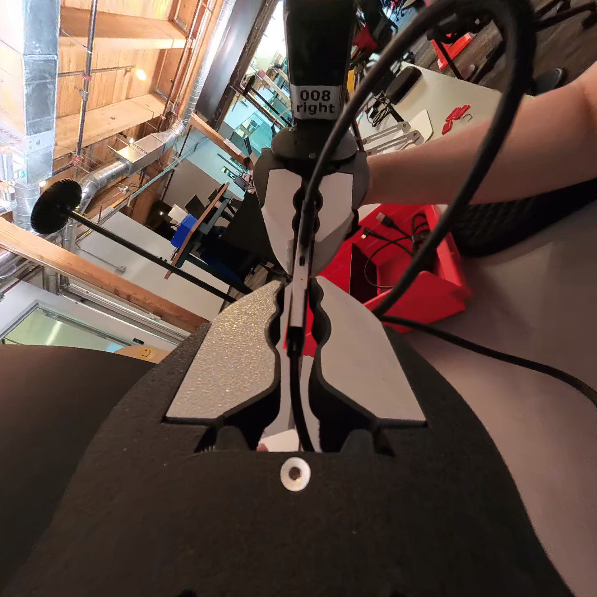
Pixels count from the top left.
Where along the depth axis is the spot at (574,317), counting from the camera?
Roughly 9.3 in
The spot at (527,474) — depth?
Roughly 8.2 in
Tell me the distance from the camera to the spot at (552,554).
Roughly 7.0 in
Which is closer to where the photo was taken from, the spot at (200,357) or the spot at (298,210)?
The spot at (200,357)
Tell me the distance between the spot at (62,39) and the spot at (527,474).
Roughly 168.7 in
